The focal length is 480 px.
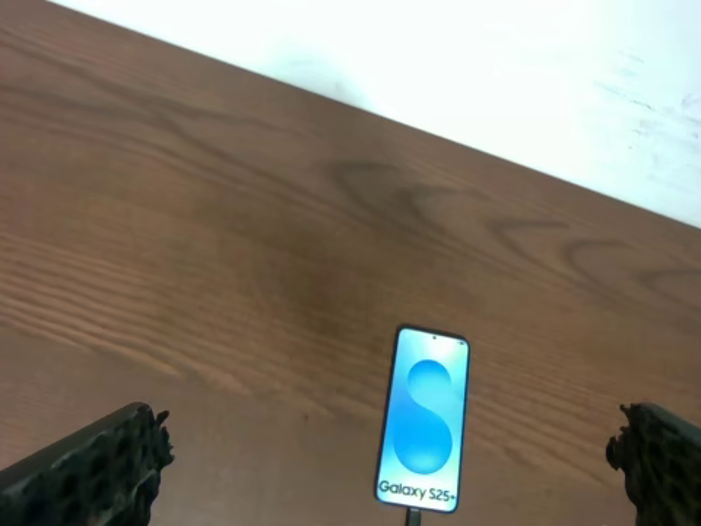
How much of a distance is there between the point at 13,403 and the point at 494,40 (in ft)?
1.743

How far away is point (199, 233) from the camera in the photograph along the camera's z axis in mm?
480

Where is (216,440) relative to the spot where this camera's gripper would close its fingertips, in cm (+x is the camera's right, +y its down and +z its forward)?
(-11.8, 11.5, 31.2)

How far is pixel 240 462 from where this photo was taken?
0.403 meters

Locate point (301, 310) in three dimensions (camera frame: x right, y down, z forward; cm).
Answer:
(-4.6, 4.6, 46.5)

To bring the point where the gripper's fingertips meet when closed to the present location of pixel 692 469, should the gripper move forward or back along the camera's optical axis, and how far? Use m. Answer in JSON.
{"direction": "back", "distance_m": 0.028}

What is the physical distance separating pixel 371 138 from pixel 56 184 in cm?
32.9

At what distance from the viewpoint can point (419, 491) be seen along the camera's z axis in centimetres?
40.8

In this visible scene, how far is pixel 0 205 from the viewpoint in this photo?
0.457 metres

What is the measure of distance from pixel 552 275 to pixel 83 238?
0.487 meters

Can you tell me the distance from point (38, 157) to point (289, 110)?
25.7cm

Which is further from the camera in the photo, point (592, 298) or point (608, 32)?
point (592, 298)

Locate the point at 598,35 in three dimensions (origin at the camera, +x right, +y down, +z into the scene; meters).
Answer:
(0.232, -0.213, 0.425)

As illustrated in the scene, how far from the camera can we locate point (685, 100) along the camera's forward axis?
1.488ft

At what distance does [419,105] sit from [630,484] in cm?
52.1

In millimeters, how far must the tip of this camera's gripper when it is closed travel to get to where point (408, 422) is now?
356

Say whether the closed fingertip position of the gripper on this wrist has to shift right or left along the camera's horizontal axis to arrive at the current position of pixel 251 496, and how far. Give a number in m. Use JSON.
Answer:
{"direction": "left", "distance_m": 0.086}

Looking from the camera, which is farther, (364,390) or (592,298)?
(592,298)

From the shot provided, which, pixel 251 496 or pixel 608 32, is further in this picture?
pixel 608 32

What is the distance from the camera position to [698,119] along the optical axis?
1.532ft

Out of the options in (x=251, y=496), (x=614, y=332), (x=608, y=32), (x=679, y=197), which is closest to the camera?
(x=251, y=496)

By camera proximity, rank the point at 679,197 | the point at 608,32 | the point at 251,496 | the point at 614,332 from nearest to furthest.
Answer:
the point at 251,496 → the point at 608,32 → the point at 614,332 → the point at 679,197

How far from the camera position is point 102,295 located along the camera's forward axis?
17.31 inches

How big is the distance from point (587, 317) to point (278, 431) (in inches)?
14.02

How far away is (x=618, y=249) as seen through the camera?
0.565 m

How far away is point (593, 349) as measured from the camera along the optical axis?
1.646 feet

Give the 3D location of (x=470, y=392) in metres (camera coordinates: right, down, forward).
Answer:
(0.119, 0.127, 0.459)
